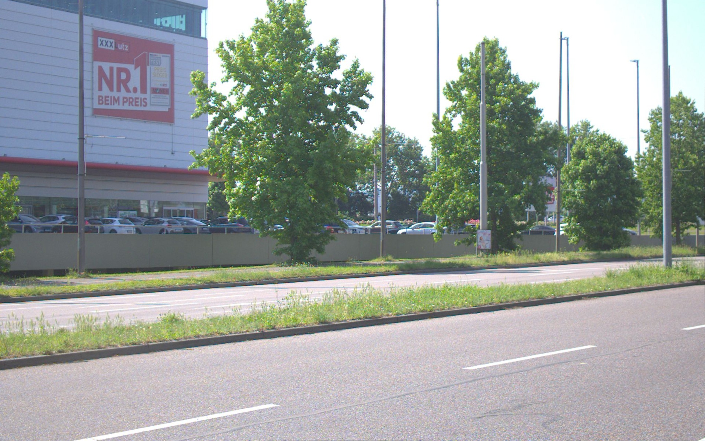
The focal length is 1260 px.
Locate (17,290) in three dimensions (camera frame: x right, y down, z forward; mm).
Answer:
(-7965, 1769, 30139)

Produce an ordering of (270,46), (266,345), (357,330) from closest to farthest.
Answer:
(266,345), (357,330), (270,46)

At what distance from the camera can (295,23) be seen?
1901 inches

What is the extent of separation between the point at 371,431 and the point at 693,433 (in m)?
2.40

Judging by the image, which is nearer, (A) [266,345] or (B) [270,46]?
(A) [266,345]

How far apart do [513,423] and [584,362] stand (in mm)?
4332

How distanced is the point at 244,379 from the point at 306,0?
36.8m

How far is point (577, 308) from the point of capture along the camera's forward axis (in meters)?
21.4

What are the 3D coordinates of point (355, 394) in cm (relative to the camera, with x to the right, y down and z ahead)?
(5, 157, 1114)

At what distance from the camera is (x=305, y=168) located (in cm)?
4626

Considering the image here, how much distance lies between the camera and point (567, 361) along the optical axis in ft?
45.2

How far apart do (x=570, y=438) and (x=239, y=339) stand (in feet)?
22.3

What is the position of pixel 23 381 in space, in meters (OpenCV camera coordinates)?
(-3.08, 1.55, 11.87)

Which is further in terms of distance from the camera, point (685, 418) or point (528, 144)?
point (528, 144)

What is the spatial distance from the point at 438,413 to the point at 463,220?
164ft

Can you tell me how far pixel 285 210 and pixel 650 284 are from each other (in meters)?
23.0

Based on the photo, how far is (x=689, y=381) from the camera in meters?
12.3

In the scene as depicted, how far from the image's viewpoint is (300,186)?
45.7 metres

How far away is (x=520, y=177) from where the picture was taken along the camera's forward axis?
5947cm

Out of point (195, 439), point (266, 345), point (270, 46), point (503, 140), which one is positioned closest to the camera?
point (195, 439)

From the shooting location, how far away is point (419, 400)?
1077cm

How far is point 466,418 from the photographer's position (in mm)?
9856

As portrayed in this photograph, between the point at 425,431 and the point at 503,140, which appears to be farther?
the point at 503,140
